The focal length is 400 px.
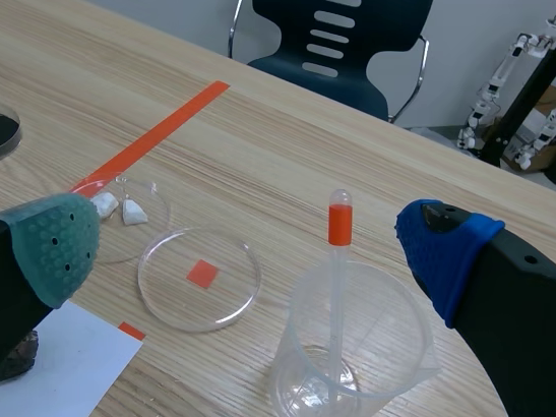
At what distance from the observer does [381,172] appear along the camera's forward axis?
44.8 centimetres

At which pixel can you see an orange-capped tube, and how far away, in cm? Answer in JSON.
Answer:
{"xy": [338, 221], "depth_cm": 20.9}

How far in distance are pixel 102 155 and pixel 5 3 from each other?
0.34 metres

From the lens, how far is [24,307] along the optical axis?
9.1 cm

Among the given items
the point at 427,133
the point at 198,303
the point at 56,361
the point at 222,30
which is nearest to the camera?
the point at 56,361

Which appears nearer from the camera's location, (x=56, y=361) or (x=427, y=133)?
(x=56, y=361)

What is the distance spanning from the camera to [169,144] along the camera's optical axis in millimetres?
410

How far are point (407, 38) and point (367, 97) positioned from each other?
187 mm

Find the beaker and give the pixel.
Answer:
[357, 352]

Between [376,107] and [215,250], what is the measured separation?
908 mm

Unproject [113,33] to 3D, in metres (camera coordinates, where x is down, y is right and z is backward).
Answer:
(-0.241, -0.226, -0.543)

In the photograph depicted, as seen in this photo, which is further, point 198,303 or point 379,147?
point 379,147

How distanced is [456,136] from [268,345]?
1.82 meters

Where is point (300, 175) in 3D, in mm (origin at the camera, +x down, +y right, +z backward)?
(-35, 24, -417)

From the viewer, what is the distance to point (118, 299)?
28.8cm

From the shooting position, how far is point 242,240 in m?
0.34

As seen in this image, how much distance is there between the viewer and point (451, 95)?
1.71 meters

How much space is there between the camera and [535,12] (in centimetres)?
142.6

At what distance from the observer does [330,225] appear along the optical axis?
0.21 meters
